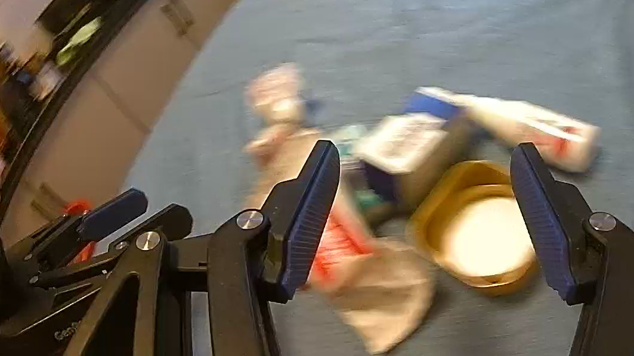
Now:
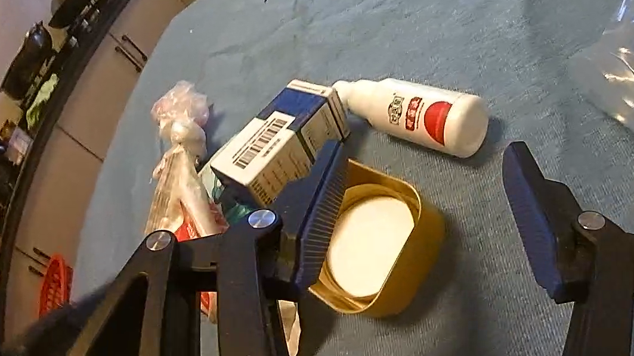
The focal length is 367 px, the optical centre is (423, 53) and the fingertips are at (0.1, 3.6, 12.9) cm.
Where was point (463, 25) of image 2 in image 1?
[567, 65]
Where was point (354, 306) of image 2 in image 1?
[482, 283]
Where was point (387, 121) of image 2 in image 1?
[511, 135]
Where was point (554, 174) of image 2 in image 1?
out of view
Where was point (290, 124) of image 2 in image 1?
[432, 126]
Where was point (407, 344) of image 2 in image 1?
[519, 317]
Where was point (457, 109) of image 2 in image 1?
[580, 135]
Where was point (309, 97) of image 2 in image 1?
[442, 105]
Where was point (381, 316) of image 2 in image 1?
[497, 294]
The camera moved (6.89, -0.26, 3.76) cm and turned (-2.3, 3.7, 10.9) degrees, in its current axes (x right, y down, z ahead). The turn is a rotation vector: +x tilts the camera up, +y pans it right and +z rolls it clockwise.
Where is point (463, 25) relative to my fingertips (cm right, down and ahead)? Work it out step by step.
In image 1: (567, 65)
Lens distortion: too large to triangulate
Depth ~ 24.1 cm
Right of the camera = (x - centre x) * depth / focal length = (463 - 423) * 24.1 / 367 = 2.6 cm
Down from the camera = (y - centre y) * depth / focal length = (25 - 53) * 24.1 / 367 = -1.8 cm
Offset = (right, down, depth) - fingertips = (2.6, -1.8, 24.1) - (0.1, 3.6, 12.9) = (2.5, -5.4, 11.2) cm
Between the fingers? no
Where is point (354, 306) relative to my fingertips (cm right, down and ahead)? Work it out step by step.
In image 1: (482, 283)
Lens distortion: too large to triangulate
Depth ~ 12.2 cm
Right of the camera ~ -2.8 cm
Down from the camera ~ 10.4 cm
Offset = (right, down, depth) - fingertips = (-2.8, 10.4, 12.2) - (0.1, 3.6, 12.9) = (-2.9, 6.8, -0.7) cm
Between the fingers? no
